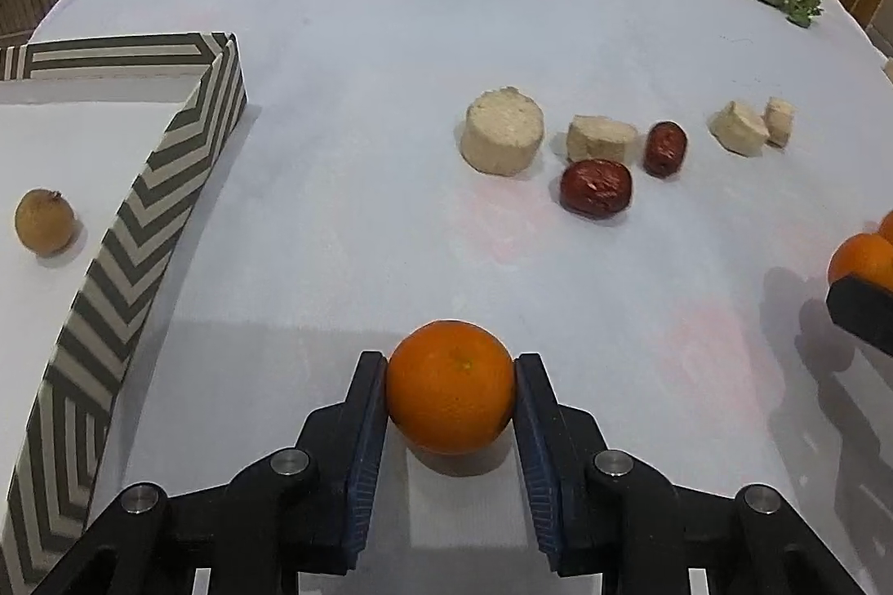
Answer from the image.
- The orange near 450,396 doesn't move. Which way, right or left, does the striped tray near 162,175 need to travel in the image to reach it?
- Right.
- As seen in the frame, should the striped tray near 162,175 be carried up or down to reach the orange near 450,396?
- Down.
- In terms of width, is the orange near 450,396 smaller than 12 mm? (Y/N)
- N.
